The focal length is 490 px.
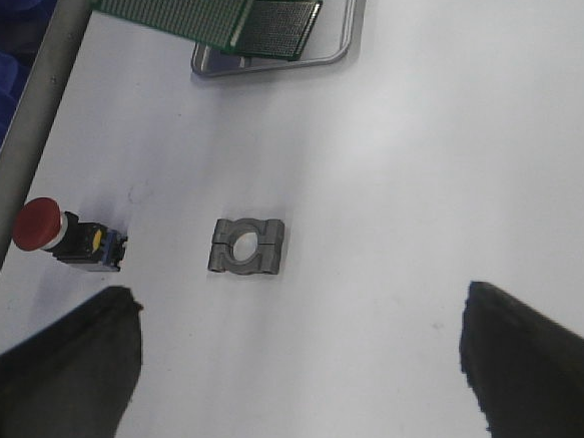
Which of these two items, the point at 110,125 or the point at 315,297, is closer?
the point at 315,297

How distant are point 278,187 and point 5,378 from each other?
299 mm

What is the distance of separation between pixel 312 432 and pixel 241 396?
0.051m

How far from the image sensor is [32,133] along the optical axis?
0.478 meters

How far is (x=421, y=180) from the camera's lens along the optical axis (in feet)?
1.064

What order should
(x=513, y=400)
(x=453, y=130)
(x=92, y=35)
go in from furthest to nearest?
1. (x=92, y=35)
2. (x=453, y=130)
3. (x=513, y=400)

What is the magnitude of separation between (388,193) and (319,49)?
0.472 ft

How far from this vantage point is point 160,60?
0.464 meters

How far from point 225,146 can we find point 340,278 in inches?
5.91

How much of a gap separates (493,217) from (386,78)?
5.24 inches

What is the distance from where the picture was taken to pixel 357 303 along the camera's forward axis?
311 millimetres

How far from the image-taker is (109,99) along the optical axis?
18.54 inches

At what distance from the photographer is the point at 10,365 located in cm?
7.4

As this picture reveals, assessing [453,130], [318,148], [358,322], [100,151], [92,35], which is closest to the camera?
[358,322]

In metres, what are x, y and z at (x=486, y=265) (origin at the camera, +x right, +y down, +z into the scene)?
(0.114, 0.027, 0.290)

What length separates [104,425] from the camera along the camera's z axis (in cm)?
9.5

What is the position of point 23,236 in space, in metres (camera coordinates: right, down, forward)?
(-0.180, 0.011, 0.333)

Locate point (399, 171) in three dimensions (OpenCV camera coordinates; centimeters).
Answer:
(7.3, -3.2, 33.3)

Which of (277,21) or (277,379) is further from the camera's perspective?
(277,21)

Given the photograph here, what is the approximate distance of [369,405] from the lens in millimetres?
288

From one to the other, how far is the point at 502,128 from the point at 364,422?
0.201 m

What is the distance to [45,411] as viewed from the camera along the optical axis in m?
0.074

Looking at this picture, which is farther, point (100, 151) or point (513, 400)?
point (100, 151)
